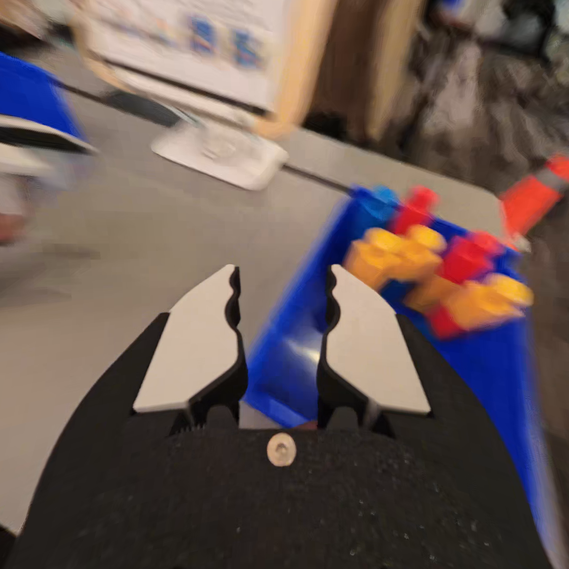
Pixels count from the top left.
Q1. Which of these two is further from the camera: the spot at pixel column 414, row 298, the orange cone at column 535, row 197?
A1. orange cone at column 535, row 197

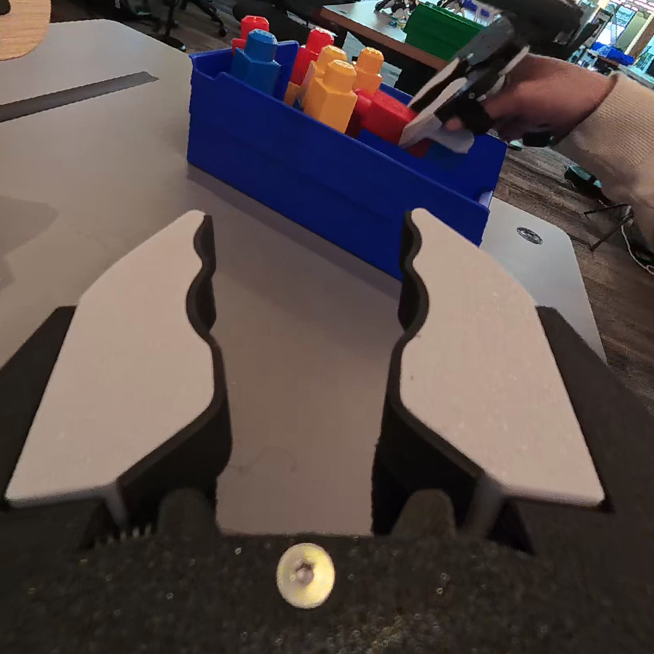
Q2. Which of these two is further from the camera: the grey table at column 43, row 203, the red tower at column 386, row 115?
A2. red tower

